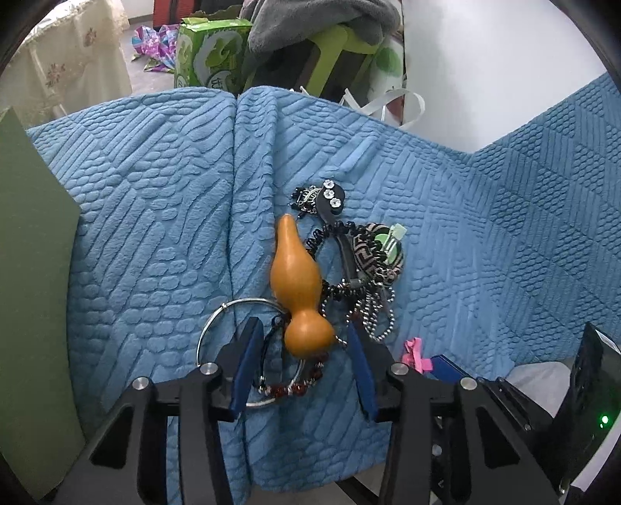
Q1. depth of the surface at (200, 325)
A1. I'd estimate 12.5 centimeters.

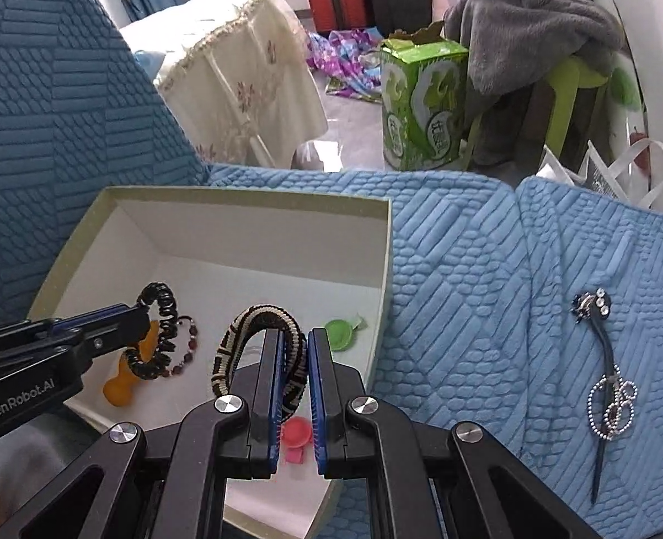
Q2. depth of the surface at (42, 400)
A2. I'd estimate 7.5 centimeters.

